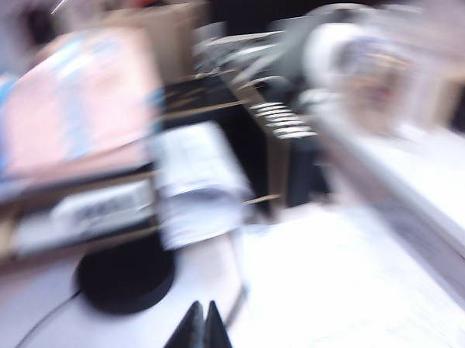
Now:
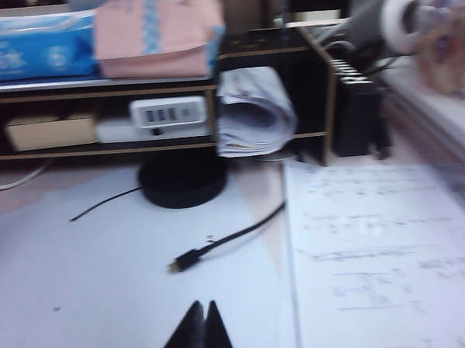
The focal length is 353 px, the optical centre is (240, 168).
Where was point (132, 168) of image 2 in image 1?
[65, 268]
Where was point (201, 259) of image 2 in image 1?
out of view
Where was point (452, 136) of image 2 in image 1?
[392, 183]
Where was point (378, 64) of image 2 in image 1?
[303, 99]
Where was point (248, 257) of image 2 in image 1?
out of view
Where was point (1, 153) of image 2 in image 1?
out of view
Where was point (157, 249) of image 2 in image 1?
out of view
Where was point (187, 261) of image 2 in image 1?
out of view
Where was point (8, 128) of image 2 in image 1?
out of view
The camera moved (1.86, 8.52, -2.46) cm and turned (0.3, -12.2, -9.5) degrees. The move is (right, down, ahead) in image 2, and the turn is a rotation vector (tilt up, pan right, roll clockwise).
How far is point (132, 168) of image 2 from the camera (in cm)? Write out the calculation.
Match in image 1: (65, 268)
Lens distortion: small
Corrected for the turn = (65, 268) rotated by (-0.3, 12.2, 9.5) degrees = (138, 240)
Disparity in y = 240 - 168 = 72 px
Pixels from centre = 240 - 168 = 72 px
Depth = (focal length · move down - pixels from centre · move ahead) / disparity = (353 · 8.52 - 72 · (-2.46)) / 72 = (3007.56 - (-177.12)) / 72 = 3184.68 / 72 = 44.2 cm
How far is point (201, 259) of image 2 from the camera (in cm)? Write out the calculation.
Match in image 1: out of view, so can't triangulate
Depth ≈ 30.1 cm
